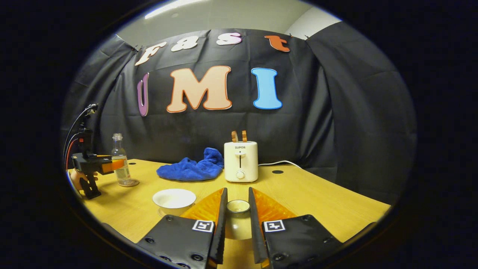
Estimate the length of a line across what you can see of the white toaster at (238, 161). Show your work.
Actual size: about 12.7 cm
Edges: (224, 162), (257, 161)
Size in pixels = sqrt((257 - 224)^2 + (162 - 161)^2) = 33 px
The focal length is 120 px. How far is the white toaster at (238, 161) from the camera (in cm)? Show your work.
Distance from the camera = focal length * actual size / size in pixels = 120 * 12.7 / 33 = 46.2 cm
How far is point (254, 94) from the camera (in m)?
0.644
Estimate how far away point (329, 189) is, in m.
0.271
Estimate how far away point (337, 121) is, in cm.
54.7
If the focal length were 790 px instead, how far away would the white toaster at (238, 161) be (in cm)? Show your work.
Distance from the camera = focal length * actual size / size in pixels = 790 * 12.7 / 33 = 304.0 cm
